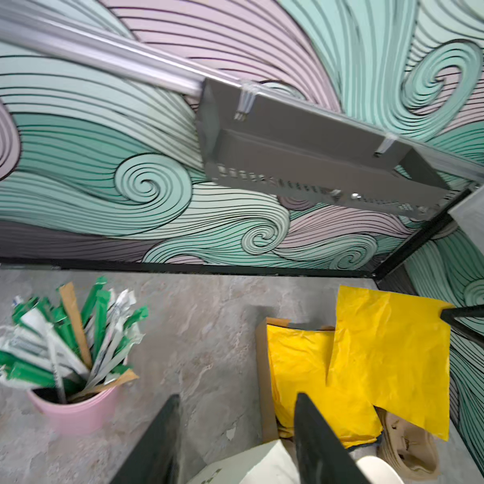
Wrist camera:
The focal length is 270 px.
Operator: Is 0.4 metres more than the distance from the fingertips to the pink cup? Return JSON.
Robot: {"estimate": true}
